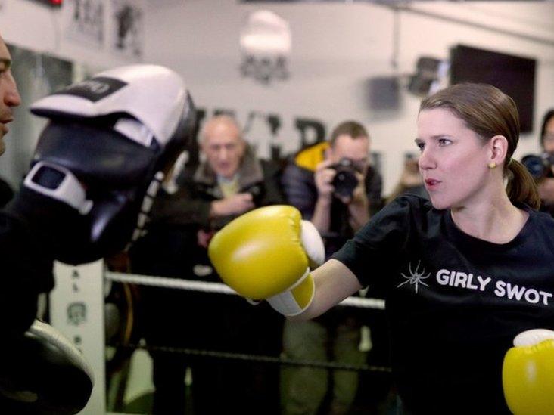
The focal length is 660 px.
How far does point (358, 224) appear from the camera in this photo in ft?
7.65

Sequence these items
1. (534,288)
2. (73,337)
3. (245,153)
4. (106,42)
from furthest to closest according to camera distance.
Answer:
(106,42), (245,153), (73,337), (534,288)

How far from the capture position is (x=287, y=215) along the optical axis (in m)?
1.19

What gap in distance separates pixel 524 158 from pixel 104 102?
1.69 metres

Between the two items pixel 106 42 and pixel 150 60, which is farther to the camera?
pixel 150 60

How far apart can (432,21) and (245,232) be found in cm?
440

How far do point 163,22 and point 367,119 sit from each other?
1651 mm

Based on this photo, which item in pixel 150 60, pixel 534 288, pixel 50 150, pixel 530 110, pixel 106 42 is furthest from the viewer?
pixel 530 110

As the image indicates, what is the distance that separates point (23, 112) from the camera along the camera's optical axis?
2777 millimetres

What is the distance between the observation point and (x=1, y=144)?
0.94m

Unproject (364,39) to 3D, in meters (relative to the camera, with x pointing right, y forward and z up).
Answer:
(0.65, 4.95, 1.25)

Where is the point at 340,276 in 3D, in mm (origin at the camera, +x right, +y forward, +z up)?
(122, 1282, -133)

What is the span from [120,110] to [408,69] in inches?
179

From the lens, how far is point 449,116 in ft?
4.05

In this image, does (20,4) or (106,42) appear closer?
(20,4)

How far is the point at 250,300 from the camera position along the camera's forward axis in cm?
124

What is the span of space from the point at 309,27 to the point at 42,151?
4.26 meters

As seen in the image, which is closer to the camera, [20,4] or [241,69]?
[20,4]

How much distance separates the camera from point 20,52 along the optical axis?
272cm

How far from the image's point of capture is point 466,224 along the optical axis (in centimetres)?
128

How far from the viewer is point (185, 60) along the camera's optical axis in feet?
15.5

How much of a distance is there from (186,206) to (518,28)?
418 cm

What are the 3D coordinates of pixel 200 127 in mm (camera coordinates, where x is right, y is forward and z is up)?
(-536, 4676, 565)
